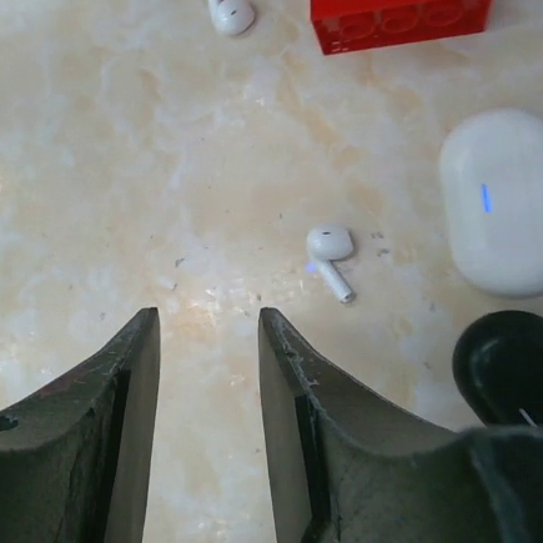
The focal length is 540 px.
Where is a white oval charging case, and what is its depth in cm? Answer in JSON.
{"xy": [512, 230], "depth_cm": 18.1}
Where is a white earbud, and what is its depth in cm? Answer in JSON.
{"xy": [331, 246], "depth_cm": 21.2}
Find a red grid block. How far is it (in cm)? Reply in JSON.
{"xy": [435, 6], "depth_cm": 19.6}
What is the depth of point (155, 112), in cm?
25.6
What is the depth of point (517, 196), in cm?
18.0
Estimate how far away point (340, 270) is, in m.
0.220
